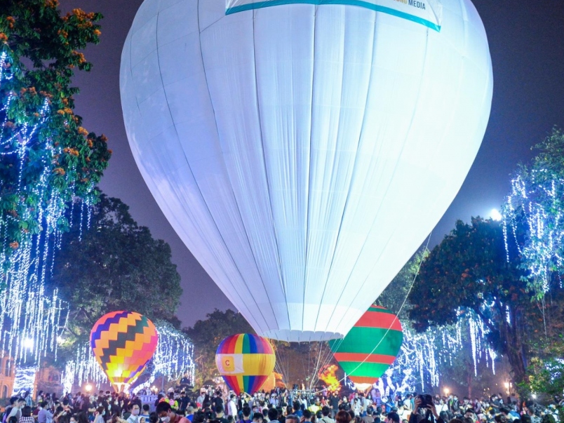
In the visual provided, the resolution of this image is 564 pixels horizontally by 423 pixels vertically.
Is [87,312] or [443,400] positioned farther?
[87,312]

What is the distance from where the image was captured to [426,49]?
20305mm

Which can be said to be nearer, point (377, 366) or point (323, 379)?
point (377, 366)

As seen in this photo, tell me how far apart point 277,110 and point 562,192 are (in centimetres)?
1644

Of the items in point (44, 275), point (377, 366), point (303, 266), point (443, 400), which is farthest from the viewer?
point (44, 275)

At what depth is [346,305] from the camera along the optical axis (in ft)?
69.2

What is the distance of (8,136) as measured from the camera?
19948 millimetres

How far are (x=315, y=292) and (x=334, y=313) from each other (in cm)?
115

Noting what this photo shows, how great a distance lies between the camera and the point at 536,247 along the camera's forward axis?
3191 centimetres

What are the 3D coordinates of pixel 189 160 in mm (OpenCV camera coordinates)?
(-2915, -1604, 20583)

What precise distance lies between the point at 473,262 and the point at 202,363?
148 feet

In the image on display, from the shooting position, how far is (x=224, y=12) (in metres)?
19.8

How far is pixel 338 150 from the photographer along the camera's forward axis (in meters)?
19.5

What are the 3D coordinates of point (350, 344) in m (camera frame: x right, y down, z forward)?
(3.80, 7.46, 37.46)

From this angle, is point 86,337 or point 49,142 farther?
point 86,337

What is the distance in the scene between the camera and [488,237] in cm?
4247

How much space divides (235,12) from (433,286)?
96.7 ft

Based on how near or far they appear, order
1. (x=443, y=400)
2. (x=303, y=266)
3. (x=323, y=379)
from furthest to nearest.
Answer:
(x=323, y=379)
(x=443, y=400)
(x=303, y=266)

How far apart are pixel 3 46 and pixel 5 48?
60 mm

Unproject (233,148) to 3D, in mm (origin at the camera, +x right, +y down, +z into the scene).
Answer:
(-1437, -1881, 19640)

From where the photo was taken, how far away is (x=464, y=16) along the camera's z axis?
2231cm

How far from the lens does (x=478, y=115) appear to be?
22.8m

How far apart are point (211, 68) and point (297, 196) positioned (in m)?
4.60
